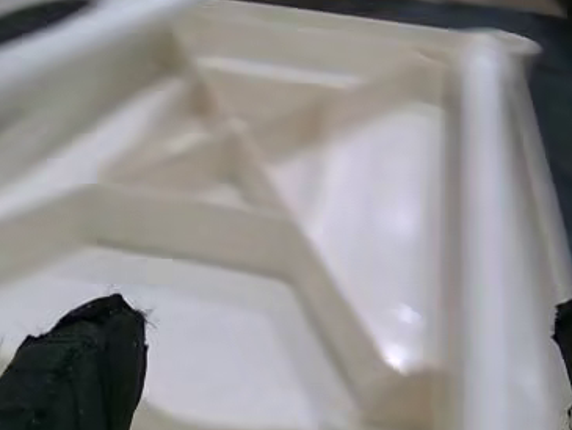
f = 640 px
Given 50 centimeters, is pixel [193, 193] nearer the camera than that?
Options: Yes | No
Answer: Yes
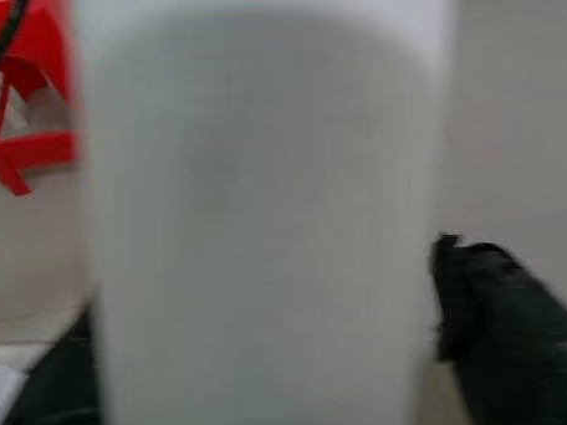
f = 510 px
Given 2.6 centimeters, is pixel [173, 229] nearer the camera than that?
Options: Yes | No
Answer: No
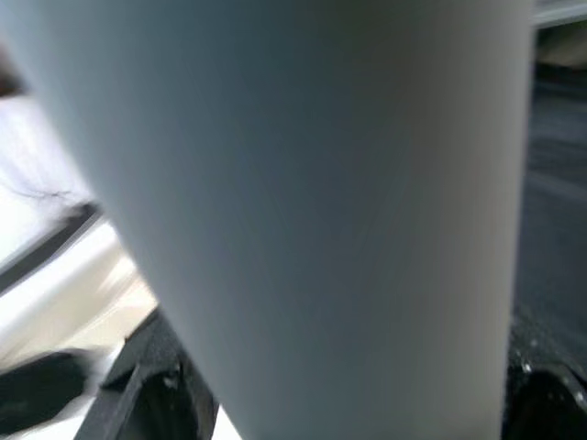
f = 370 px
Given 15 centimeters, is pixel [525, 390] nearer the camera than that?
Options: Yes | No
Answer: Yes
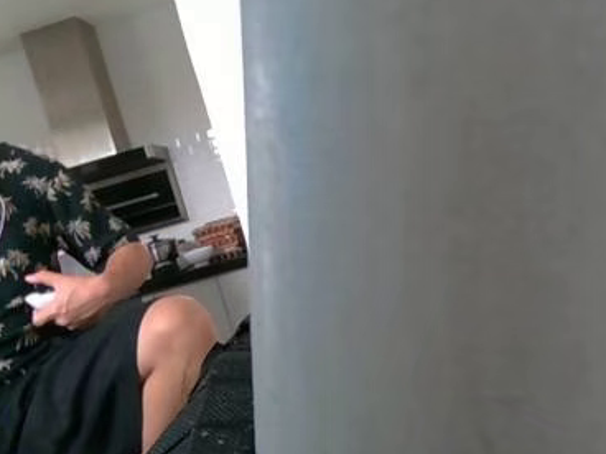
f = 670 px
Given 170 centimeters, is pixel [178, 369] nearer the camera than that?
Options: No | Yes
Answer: Yes
